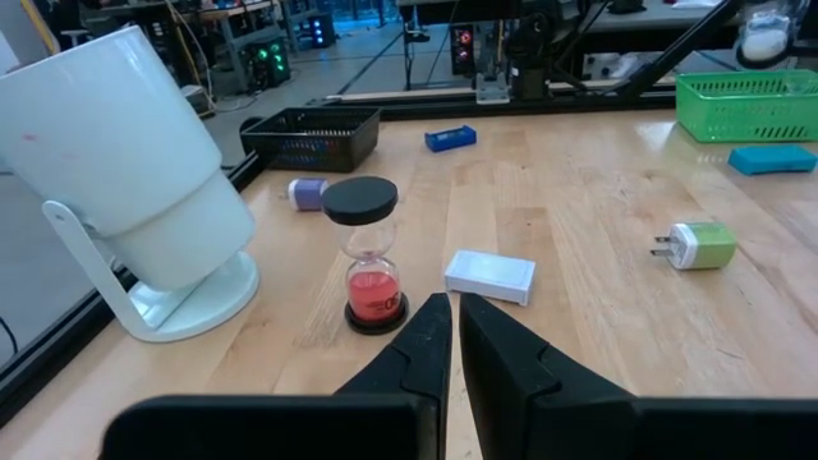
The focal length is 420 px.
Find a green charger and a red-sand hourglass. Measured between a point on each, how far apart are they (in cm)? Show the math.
Green charger: pixel (699, 243), depth: about 28.9 cm
Red-sand hourglass: pixel (359, 199), depth: about 24.1 cm
Offset across the image: about 23.4 cm
Depth offset = 28.9 - 24.1 = 4.8 cm
Straight-line distance = sqrt(offset across the image^2 + depth offset^2) = sqrt(23.4^2 + 4.8^2) = 23.9 cm
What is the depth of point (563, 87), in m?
0.651
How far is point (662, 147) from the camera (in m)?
0.487
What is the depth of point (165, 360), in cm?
28.0
